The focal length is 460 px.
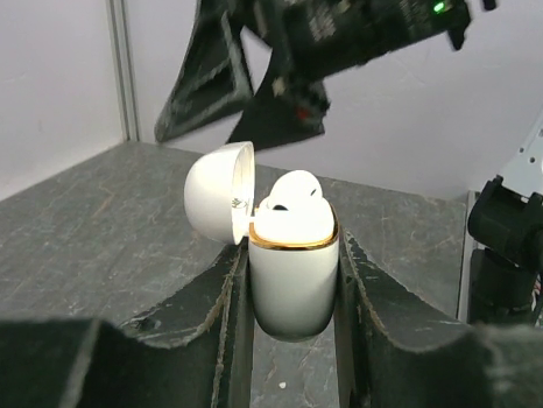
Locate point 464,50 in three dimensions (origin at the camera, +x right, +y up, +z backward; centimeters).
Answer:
(30.8, 24.5, -69.8)

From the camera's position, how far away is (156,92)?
97.6cm

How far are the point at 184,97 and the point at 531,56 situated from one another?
0.610 m

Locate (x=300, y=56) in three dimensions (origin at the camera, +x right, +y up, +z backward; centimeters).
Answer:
(1.9, 9.8, -29.8)

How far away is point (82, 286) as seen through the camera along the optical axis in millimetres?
570

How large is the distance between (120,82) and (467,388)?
40.87 inches

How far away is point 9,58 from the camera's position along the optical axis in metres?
0.749

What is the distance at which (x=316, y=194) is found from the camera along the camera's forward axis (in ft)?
0.401

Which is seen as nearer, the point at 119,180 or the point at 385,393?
the point at 385,393

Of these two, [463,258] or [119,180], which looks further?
[119,180]

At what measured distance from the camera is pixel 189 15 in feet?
2.856

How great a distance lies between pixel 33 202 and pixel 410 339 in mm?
794

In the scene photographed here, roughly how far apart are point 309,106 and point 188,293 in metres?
0.240

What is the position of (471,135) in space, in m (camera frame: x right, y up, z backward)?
(0.341, 0.116, -0.751)

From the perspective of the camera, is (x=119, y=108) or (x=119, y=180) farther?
(x=119, y=108)

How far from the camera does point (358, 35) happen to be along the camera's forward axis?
28.3cm

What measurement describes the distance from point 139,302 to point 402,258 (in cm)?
34.5

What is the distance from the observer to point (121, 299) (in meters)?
0.549

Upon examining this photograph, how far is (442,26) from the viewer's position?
0.898 ft

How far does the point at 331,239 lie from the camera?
0.362 feet

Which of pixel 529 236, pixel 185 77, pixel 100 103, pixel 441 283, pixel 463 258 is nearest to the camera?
pixel 185 77

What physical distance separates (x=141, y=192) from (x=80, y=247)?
16.8cm

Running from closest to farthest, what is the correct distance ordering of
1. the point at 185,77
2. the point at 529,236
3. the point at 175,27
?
the point at 185,77, the point at 529,236, the point at 175,27
